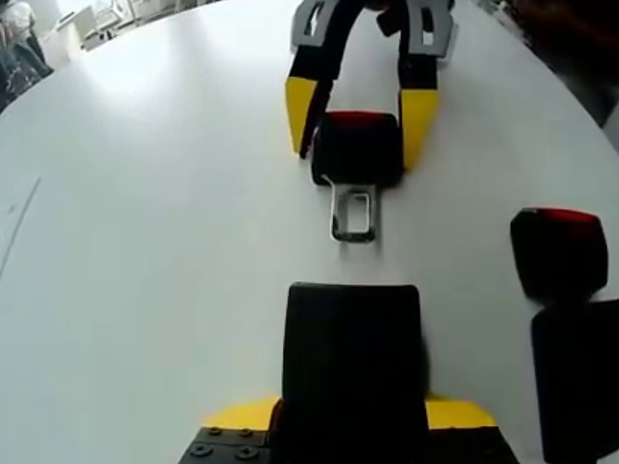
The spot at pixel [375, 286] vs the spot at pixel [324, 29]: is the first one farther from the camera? no
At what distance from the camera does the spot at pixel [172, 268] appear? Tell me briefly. 6.5 inches from the camera.
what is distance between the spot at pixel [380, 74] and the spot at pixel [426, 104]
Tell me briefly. Estimated: 4.4 inches.
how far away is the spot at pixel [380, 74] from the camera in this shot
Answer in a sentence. It's roughly 9.6 inches from the lens.
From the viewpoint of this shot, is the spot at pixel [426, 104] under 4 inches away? no
